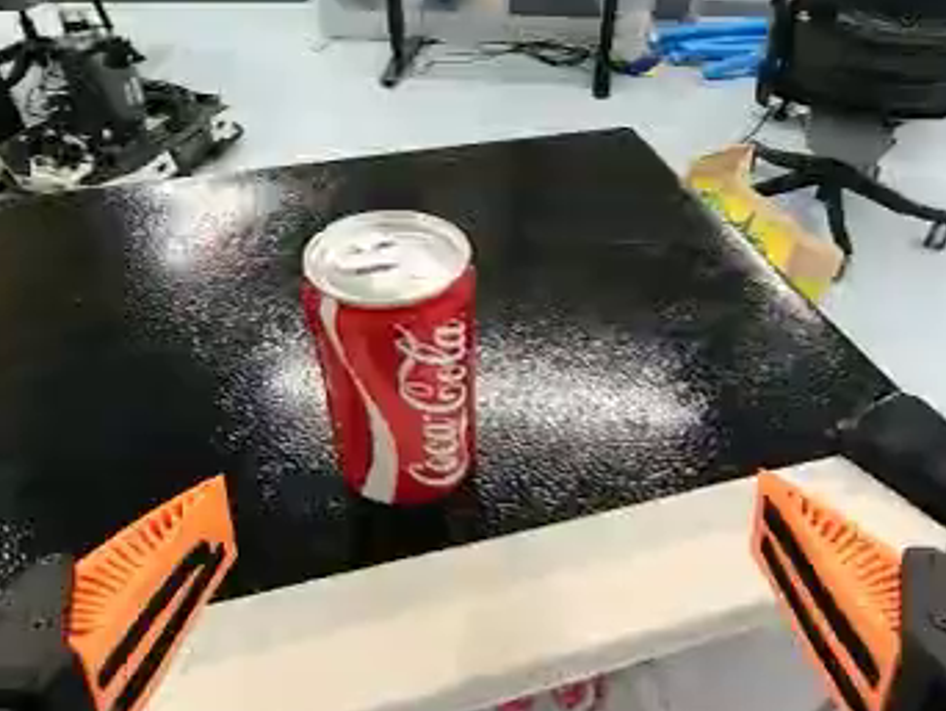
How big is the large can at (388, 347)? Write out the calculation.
Actual size ~ 11.0 cm
Edges: (388, 211), (388, 502)
Size in the image = 502 - 211 = 291 px
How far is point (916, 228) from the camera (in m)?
1.969
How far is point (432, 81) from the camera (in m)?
2.703
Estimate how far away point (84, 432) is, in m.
0.291
